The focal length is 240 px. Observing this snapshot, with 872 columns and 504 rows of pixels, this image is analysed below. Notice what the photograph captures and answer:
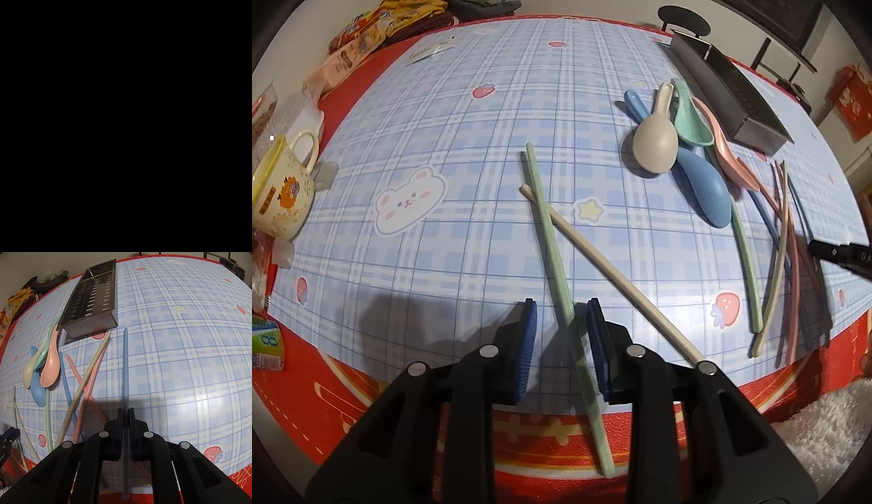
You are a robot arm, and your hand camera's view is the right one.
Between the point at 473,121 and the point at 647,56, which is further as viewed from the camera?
the point at 647,56

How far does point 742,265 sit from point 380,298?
0.264m

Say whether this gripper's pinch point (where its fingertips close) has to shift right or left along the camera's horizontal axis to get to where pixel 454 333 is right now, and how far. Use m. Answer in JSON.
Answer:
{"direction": "left", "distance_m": 0.063}

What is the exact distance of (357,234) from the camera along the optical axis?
0.141 meters

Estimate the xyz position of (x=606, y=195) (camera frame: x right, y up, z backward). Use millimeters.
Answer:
(31, 37, -160)

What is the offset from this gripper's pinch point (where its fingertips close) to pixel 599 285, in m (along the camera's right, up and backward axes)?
(0.023, 0.014, -0.007)

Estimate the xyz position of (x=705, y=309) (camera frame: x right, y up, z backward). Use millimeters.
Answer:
(96, -40, -134)

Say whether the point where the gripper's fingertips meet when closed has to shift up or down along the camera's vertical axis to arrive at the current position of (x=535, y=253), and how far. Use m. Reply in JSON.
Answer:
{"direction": "up", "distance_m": 0.032}

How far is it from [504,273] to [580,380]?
0.076 m

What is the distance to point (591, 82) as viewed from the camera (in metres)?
0.213

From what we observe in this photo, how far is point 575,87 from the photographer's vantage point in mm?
207

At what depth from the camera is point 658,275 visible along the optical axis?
0.464 ft

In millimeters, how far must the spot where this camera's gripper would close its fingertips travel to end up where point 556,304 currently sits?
5

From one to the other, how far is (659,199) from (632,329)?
94mm

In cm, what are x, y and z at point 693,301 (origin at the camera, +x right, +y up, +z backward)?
(8.5, -3.4, -13.6)

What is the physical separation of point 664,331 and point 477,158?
18.0 centimetres

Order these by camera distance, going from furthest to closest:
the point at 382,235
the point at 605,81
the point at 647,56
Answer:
the point at 647,56 > the point at 605,81 > the point at 382,235

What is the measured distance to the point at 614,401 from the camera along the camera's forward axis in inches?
2.44

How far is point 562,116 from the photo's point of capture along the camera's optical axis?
188mm

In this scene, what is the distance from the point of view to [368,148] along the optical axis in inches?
6.87

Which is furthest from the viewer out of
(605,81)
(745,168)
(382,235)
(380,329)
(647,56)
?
(647,56)

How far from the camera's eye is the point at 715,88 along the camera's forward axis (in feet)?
0.657

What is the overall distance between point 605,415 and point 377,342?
0.153 m

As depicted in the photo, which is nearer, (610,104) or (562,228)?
(562,228)

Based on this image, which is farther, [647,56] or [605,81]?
[647,56]

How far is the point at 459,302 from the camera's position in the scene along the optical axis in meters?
0.130

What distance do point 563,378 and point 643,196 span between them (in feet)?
0.427
